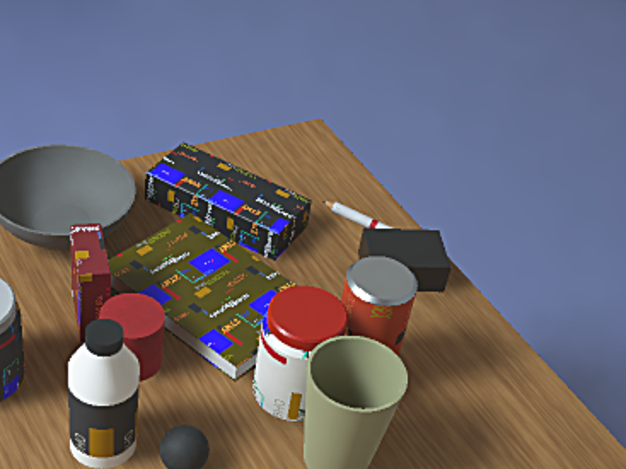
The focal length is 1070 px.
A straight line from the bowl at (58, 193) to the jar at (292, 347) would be 391mm long.
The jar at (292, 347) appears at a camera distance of 922mm.
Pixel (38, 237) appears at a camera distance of 1067mm.
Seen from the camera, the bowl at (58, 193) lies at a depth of 1178mm.
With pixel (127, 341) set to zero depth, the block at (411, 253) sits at 179mm.
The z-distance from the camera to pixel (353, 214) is 1217mm.
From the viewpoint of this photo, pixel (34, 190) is 1169mm away.
